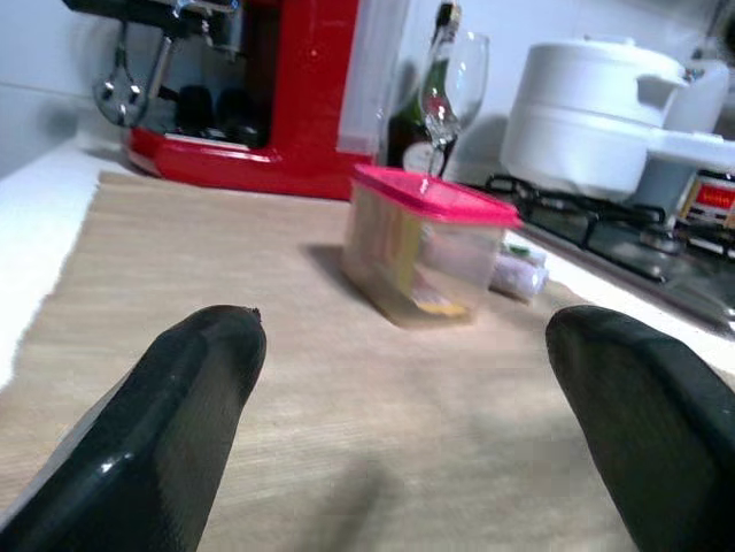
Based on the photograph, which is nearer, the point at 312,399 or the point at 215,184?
the point at 312,399

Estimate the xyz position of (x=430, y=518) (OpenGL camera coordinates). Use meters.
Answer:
(0.018, -0.074, -0.142)

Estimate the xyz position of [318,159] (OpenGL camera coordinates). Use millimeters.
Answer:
(-54, 119, -468)

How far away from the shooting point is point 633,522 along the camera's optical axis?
0.075 m

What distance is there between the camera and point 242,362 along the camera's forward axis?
3.47 inches

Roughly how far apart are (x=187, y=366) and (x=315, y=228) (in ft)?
1.023

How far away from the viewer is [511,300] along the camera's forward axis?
0.981ft

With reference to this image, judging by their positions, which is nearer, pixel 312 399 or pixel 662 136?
pixel 312 399

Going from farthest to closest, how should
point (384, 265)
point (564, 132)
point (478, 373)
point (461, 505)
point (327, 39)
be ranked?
point (564, 132) > point (327, 39) > point (384, 265) > point (478, 373) > point (461, 505)

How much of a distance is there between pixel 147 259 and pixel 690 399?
10.16 inches

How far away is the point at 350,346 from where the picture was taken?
8.11 inches

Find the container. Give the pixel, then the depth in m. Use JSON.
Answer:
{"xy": [425, 242], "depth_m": 0.224}

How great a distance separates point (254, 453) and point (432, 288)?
127mm

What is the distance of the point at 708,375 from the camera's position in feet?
0.217

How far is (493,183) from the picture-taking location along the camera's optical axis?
0.683m

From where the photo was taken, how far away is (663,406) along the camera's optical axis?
66 mm

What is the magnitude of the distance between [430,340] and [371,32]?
13.65 inches

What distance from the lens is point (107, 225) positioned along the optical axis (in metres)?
0.296
